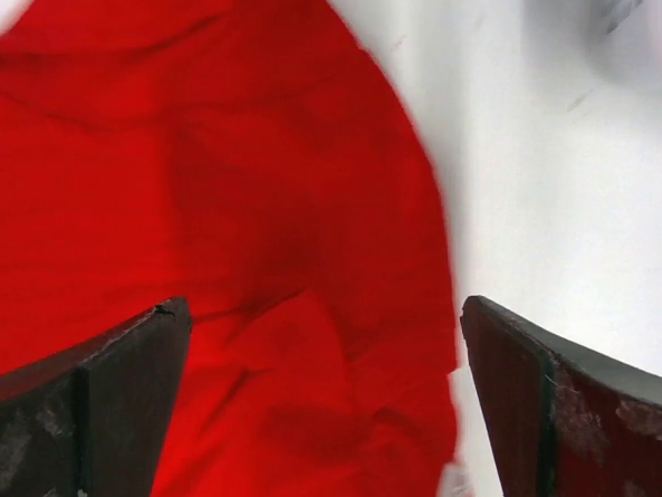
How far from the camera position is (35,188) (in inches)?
9.35

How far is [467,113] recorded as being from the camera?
24.1 cm

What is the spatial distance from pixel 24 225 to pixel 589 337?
0.30m

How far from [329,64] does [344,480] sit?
0.22m

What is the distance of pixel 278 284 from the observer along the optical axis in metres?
0.25

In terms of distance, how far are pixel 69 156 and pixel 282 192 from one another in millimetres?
107

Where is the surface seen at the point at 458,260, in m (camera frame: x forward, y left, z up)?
(0.249, -0.065, -0.006)

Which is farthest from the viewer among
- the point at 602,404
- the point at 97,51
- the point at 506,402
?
the point at 97,51

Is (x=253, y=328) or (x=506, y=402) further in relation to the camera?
(x=253, y=328)

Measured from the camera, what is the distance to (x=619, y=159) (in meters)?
0.24

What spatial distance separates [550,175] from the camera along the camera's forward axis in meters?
0.24

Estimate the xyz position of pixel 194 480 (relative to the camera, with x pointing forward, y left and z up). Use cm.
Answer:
(25.8, 7.3, -12.5)

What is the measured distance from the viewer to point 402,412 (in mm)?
256

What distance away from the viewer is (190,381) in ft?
0.83

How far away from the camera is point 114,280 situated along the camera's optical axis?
245 mm

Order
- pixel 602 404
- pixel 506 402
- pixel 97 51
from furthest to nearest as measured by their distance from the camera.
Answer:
pixel 97 51, pixel 506 402, pixel 602 404

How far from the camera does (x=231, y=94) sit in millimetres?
237

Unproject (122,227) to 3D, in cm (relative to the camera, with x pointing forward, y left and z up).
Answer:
(24.1, 10.5, 1.1)

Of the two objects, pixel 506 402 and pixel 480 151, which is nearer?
pixel 506 402

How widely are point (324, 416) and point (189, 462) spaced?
3.04 inches

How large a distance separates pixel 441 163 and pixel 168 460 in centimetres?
21.3

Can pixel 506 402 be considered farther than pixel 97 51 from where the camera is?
No
